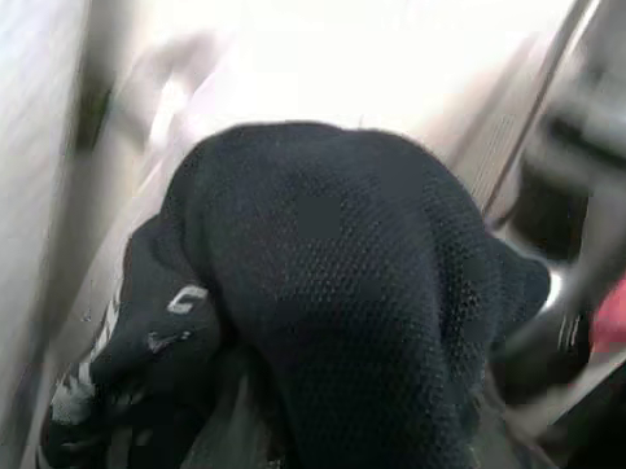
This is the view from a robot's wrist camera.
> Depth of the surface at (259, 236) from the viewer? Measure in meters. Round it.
0.07 meters
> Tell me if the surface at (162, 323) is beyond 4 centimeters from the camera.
yes
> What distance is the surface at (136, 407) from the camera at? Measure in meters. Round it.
0.09 meters
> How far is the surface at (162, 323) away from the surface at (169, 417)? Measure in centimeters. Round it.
2 centimeters
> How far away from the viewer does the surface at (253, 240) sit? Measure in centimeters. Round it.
7 centimeters
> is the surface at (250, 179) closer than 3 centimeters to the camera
no
